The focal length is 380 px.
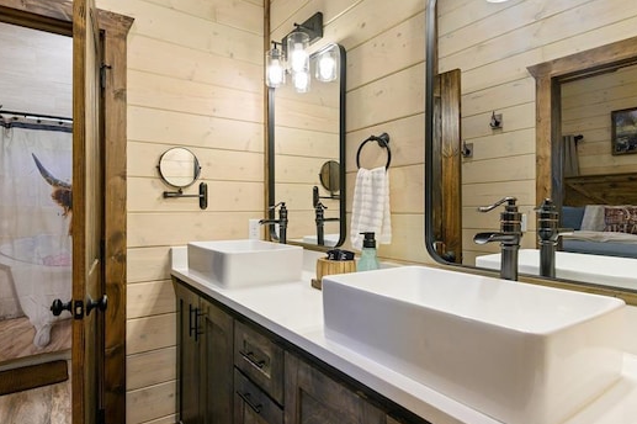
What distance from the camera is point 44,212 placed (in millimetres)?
2759

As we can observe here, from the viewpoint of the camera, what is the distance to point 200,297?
1568 mm

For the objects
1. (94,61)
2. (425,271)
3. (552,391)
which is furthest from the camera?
(94,61)

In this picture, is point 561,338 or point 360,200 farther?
point 360,200

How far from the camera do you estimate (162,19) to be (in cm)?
183

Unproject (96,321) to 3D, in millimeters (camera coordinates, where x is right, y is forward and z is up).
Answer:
(-965, 1577, -473)

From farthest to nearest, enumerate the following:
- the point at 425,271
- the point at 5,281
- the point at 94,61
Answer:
1. the point at 5,281
2. the point at 94,61
3. the point at 425,271

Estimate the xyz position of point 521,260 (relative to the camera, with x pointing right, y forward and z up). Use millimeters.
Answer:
(548, 1079, -131)

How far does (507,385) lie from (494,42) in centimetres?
98

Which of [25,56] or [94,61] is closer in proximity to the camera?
[94,61]

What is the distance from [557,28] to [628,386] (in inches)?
32.7

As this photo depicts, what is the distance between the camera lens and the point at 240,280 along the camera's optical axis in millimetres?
1440

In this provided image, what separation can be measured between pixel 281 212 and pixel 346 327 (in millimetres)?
1189

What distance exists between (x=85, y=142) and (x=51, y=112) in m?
2.33

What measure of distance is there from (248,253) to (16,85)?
2653 mm

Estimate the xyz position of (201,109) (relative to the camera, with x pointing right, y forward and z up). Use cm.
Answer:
(-63, 196, 55)

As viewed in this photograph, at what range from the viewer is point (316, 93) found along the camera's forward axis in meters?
1.81

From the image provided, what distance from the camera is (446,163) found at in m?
1.27

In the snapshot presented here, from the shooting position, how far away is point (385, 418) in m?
0.72

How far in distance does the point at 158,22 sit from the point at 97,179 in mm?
860

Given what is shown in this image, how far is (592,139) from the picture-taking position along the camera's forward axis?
3.21 ft

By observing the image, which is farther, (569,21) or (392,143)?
(392,143)

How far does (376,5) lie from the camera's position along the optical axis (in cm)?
150
